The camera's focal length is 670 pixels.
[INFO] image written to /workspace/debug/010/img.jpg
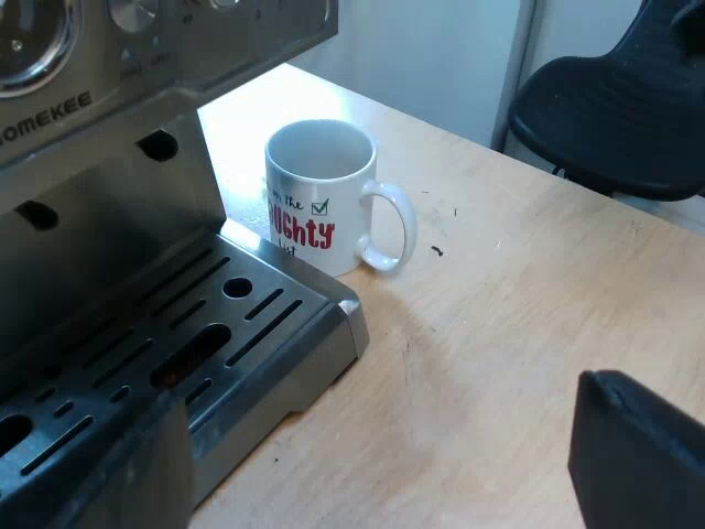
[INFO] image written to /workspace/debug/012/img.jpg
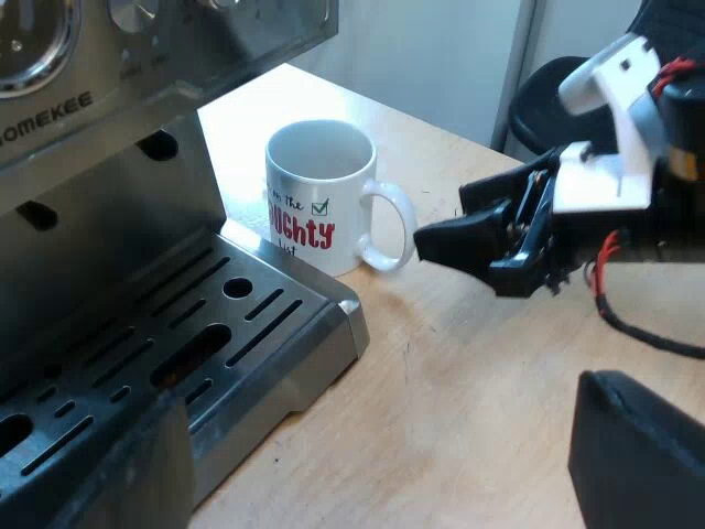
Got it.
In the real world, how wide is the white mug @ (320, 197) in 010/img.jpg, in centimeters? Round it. roughly 10 cm
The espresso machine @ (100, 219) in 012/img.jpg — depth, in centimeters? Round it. Estimated at 39 cm.
